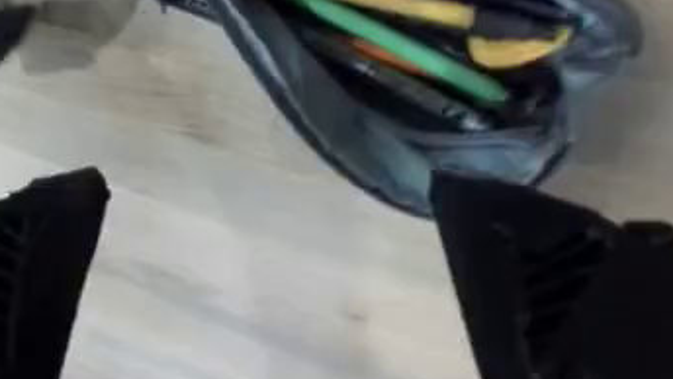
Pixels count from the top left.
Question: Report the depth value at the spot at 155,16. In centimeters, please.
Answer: 40.3 centimeters.

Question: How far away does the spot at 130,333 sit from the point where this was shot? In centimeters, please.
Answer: 48.0 centimeters.

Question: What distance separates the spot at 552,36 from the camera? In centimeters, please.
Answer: 30.2 centimeters.

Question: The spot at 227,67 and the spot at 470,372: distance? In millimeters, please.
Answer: 212 millimeters.

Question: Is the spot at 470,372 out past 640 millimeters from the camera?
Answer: No.

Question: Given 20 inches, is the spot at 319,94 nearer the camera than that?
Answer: Yes.

